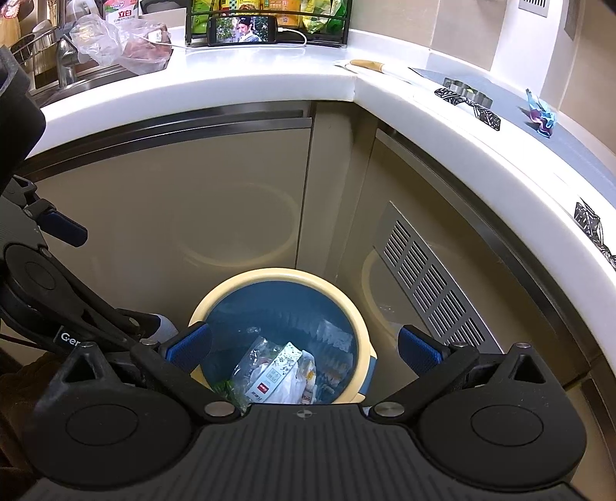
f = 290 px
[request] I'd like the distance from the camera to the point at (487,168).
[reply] From the viewpoint of this photo, the point at (487,168) is 18.6 centimeters away.
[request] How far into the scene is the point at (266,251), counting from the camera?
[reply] Relative to the camera, the point at (266,251) sits at a depth of 50.3 centimeters.
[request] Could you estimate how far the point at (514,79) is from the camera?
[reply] The point at (514,79) has a depth from the camera of 44.0 centimeters.
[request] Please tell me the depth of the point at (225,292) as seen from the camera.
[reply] Measured from the camera, the point at (225,292) is 48.0 centimeters away.
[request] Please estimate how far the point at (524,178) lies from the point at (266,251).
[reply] The distance of the point at (524,178) from the point at (266,251) is about 41.5 centimeters.
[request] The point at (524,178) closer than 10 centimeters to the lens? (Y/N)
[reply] N.
